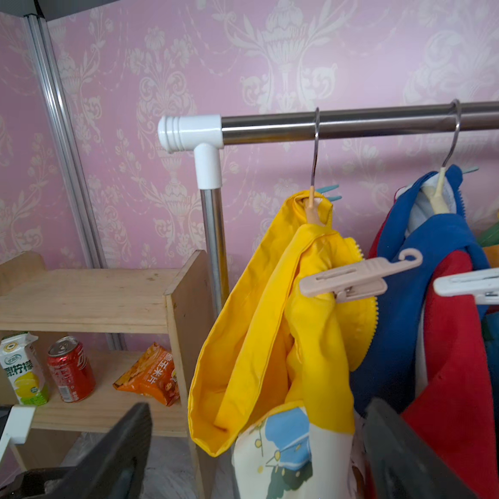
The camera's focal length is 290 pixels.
(1) how far ahead along the gripper direction is the beige-pink clothespin at 354,279
Solution: About 100 millimetres
(2) Is the closest approach of the TCP's axis to the beige-pink clothespin at 354,279 within 50 millimetres? (yes/no)
Solution: No
(3) Give the lateral move that would center the gripper on the white clothespin at 497,285.
Solution: Right: 160 millimetres
(4) How far forward along the gripper's axis does the white clothespin at 497,285 sit relative to the gripper's fingertips?
Solution: About 101 millimetres
